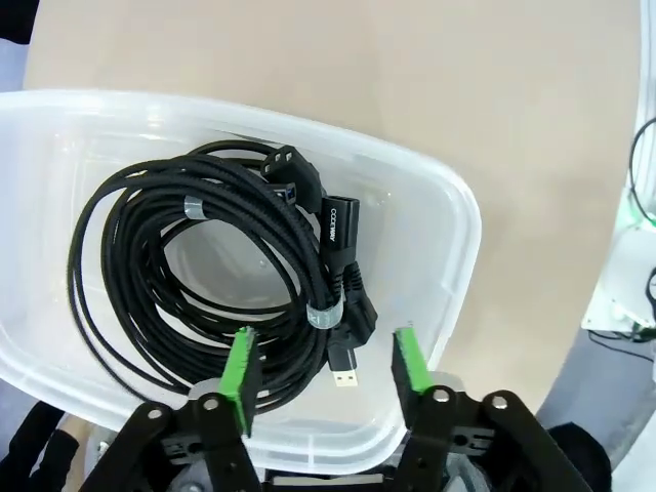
Input: Range to point (x=50, y=58)?
[A] 23.3 centimeters
[B] 14.8 centimeters
Output: A
Input: What depth would a depth sensor at the camera report for point (x=64, y=136)?
[A] 13.8 centimeters
[B] 43.7 centimeters
[C] 24.6 centimeters
Output: C
Input: Now find how far point (x=228, y=398) is from point (x=64, y=136).
[A] 16.8 centimeters
[B] 27.6 centimeters
Output: B
Input: Give me the depth of point (x=104, y=44).
[A] 11.1 centimeters
[B] 5.3 centimeters
[C] 49.8 centimeters
[D] 23.6 centimeters
Output: D
